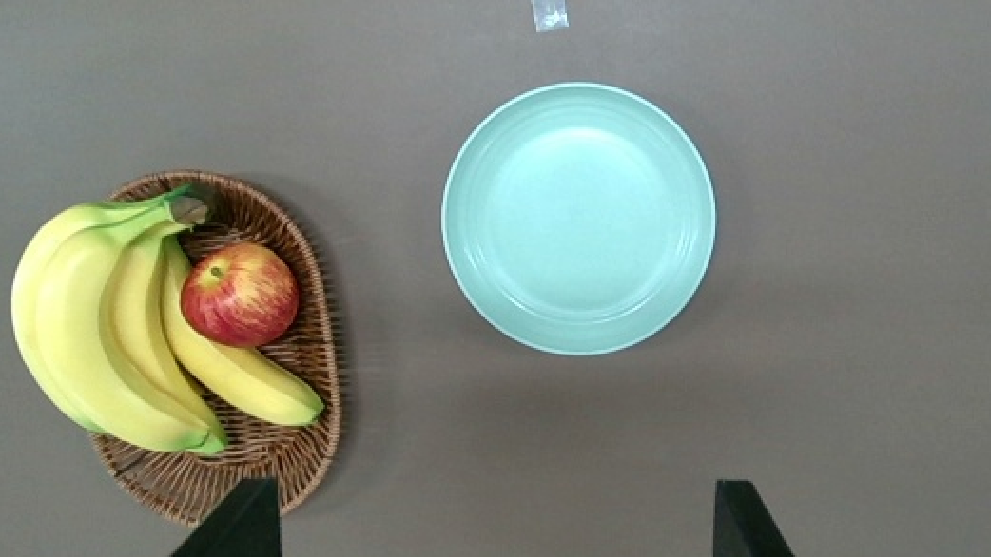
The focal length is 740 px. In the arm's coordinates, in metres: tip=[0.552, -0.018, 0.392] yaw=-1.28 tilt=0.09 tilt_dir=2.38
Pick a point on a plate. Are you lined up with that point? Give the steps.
Plate: pixel (581, 219)
Where the gripper would land: (571, 232)
Gap right in the image: about 0.007 m
Gap up in the image: about 0.008 m
Image right, in the arm's axes = (cos(yaw), sin(yaw)) = (cos(-1.28), sin(-1.28)) = (0.287, -0.958)
Image up, in the arm's axes = (-sin(yaw), cos(yaw)) = (0.958, 0.287)
Move = gap right * image right + gap up * image up = 0.007 * (0.287, -0.958) + 0.008 * (0.958, 0.287) = (0.010, -0.004) m
Goal = tip + move = (0.552, -0.018) + (0.010, -0.004) = (0.562, -0.022) m
Length of the move = sqrt(0.010^2 + (-0.004)^2) = 0.011 m
Lined up (within 0.02 m)? 0.011 < 0.02, so yes
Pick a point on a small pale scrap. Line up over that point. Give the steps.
Small pale scrap: pixel (550, 18)
Where the gripper would land: (571, 232)
Gap right in the image: about -0.013 m
Gap up in the image: about 0.157 m
Image right, in the arm's axes = (cos(yaw), sin(yaw)) = (cos(-1.28), sin(-1.28)) = (0.287, -0.958)
Image up, in the arm's axes = (-sin(yaw), cos(yaw)) = (0.958, 0.287)
Move = gap right * image right + gap up * image up = -0.013 * (0.287, -0.958) + 0.157 * (0.958, 0.287) = (0.147, 0.058) m
Goal = tip + move = (0.552, -0.018) + (0.147, 0.058) = (0.699, 0.040) m
Length of the move = sqrt(0.147^2 + 0.058^2) = 0.158 m
Lined up before the move (within 0.02 m)? 0.158 >= 0.02, so no
